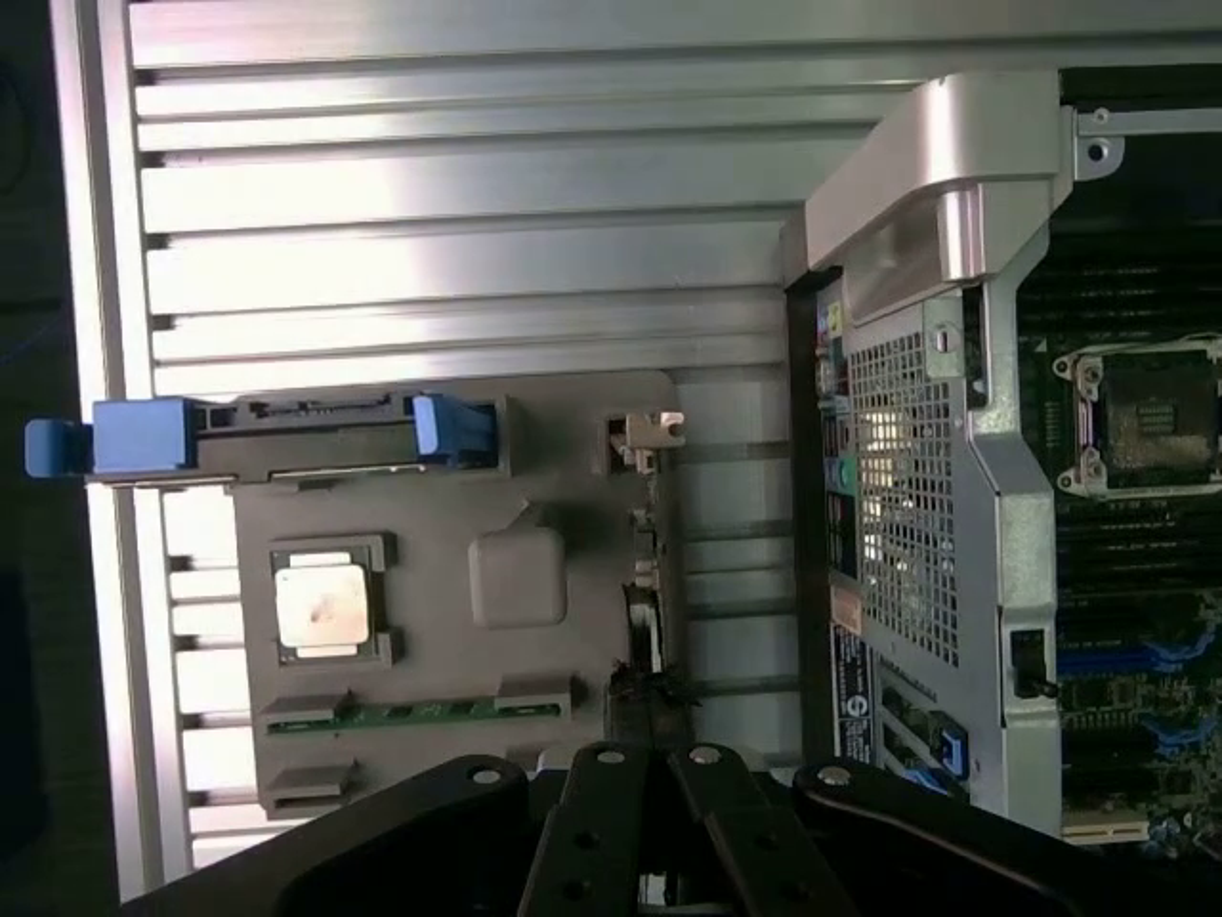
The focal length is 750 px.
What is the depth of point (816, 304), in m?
0.359
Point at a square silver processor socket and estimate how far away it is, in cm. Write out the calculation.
Position in the image: (319, 591)
Edge pixels: (320, 555), (325, 656)
Span in pixels = sqrt((325 - 320)**2 + (656 - 555)**2) = 101 px
Physical span ~ 4.8 cm
Distance = focal length * physical span / span in pixels = 750 * 4.8 / 101 = 35.6 cm
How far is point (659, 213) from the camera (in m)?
0.375
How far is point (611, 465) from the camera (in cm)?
34.3
